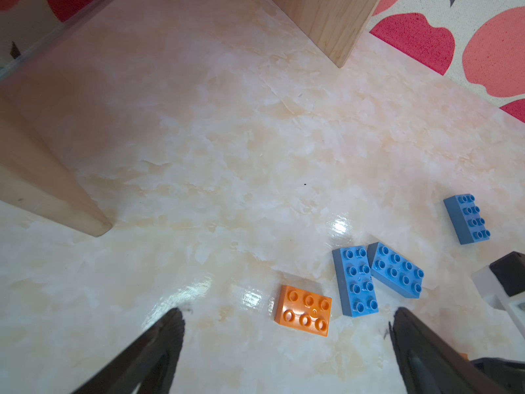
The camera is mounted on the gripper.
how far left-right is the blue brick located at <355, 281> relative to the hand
right by 6.8 centimeters
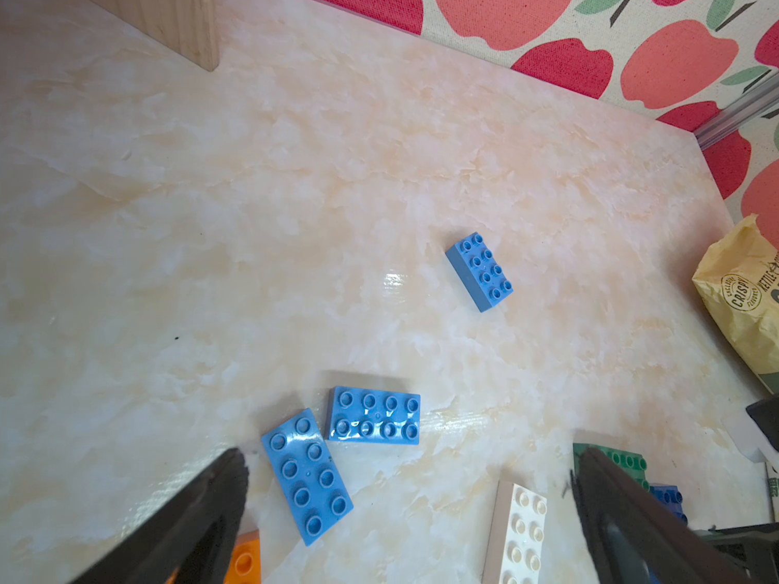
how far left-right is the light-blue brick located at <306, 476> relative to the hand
left by 6.6 centimeters
